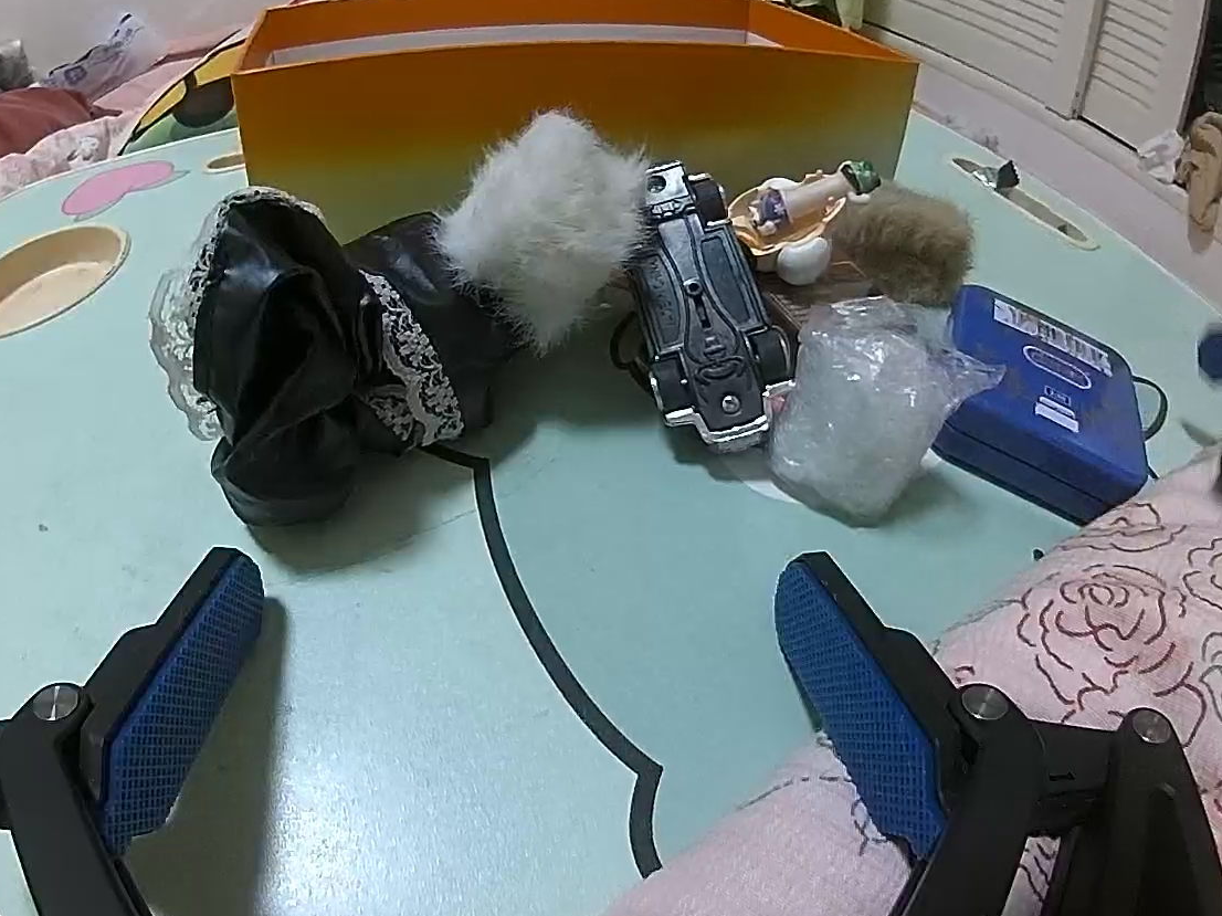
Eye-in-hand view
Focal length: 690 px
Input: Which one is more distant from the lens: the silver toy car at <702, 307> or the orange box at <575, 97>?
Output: The orange box is more distant.
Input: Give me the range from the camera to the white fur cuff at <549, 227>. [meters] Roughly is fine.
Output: 0.14 meters.
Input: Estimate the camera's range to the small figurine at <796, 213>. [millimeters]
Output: It's about 160 millimeters away.
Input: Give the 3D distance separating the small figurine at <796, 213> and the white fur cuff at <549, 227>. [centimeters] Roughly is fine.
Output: Around 7 centimeters.
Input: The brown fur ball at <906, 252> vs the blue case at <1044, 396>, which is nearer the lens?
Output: It looks like the blue case is nearer.
